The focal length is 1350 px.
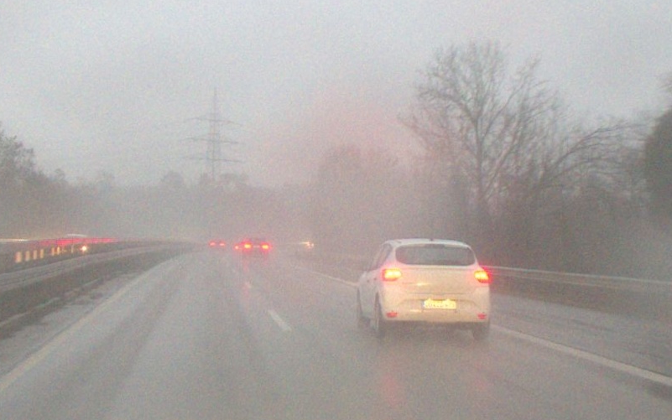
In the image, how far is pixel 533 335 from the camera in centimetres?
1943

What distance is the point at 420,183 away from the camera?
19.6 meters

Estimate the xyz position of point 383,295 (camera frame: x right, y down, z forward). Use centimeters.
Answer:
(68, 118, 1962)

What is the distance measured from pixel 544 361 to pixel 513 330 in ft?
1.97

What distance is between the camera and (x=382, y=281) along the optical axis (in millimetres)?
21105

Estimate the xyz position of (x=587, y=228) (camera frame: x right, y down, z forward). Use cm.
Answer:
(912, 66, 4990)

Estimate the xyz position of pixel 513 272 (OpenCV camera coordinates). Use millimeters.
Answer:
(2531, 847, 19573)

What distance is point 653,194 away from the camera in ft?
127

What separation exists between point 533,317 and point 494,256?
0.98 metres

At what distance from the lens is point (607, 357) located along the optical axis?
17.9 m

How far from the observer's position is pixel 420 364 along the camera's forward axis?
19.5 meters

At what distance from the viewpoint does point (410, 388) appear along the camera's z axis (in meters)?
19.4

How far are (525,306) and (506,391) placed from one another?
1180 millimetres

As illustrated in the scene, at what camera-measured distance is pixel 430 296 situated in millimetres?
19486

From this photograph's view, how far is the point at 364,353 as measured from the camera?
19406mm

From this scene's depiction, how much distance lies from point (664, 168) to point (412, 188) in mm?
19571

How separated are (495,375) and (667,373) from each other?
3807 millimetres

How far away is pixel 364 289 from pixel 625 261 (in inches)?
1228
